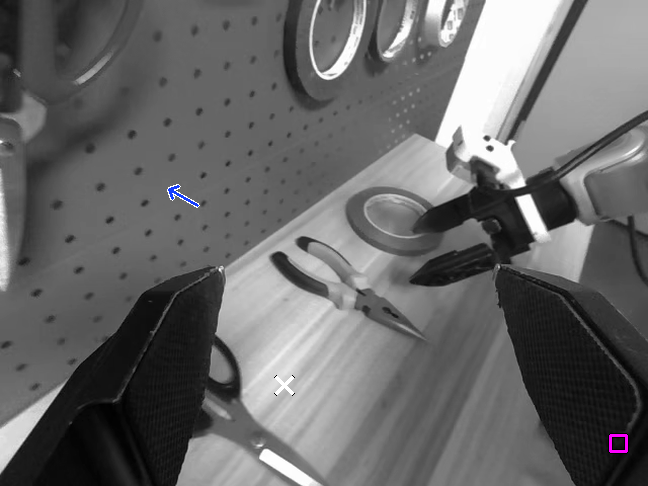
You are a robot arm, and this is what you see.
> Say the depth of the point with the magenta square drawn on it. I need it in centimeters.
6.0 centimeters
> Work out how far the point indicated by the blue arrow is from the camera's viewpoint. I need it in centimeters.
26.6 centimeters
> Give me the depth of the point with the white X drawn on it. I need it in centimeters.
29.5 centimeters
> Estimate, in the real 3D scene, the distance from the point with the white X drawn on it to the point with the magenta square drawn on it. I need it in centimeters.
25.7 centimeters
